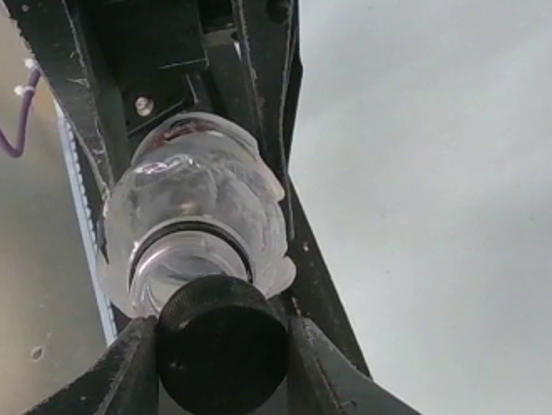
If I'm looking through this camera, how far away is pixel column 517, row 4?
0.425 m
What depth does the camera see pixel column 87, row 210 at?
0.494 m
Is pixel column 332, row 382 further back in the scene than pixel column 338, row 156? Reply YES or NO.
NO
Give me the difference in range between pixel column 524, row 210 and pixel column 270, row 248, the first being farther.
0.185 m
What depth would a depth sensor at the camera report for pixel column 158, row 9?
0.237 m
